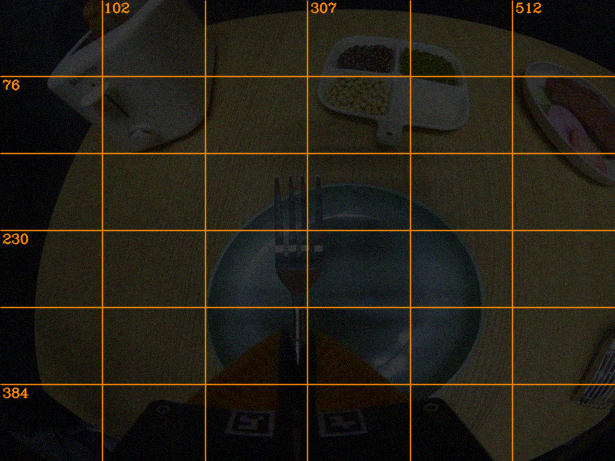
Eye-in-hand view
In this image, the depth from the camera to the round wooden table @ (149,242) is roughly twenty-seven centimetres.
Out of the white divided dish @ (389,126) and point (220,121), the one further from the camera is point (220,121).
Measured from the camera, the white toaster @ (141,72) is nineteen centimetres away.
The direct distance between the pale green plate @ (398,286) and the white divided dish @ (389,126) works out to sixteen centimetres.
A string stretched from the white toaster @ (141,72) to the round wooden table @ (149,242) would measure twenty centimetres.
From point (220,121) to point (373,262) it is twenty-five centimetres.
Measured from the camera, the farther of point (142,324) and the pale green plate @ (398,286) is point (142,324).
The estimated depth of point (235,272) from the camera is twenty-two centimetres.
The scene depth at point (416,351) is twenty centimetres.
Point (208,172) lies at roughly twenty-nine centimetres from the camera.
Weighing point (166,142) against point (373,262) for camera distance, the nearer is point (373,262).
